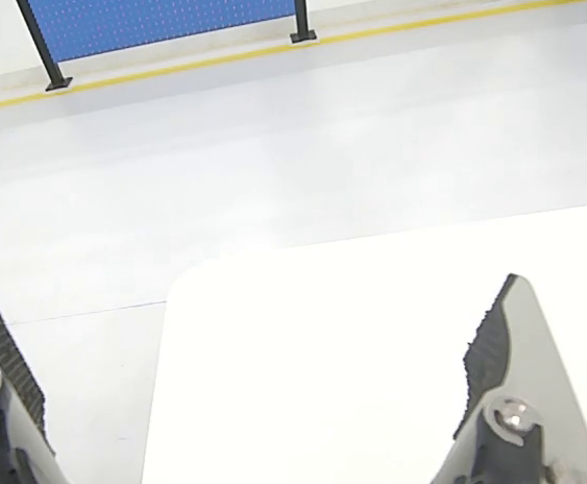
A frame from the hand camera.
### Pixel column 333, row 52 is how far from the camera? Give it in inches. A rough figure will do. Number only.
97

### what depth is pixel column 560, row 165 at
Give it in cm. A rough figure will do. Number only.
170

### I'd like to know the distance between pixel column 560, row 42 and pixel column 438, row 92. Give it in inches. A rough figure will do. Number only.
26

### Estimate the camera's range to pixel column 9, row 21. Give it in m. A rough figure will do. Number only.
2.42

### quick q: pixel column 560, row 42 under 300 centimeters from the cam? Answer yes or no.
yes

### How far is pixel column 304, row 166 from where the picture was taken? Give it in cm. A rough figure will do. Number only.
185

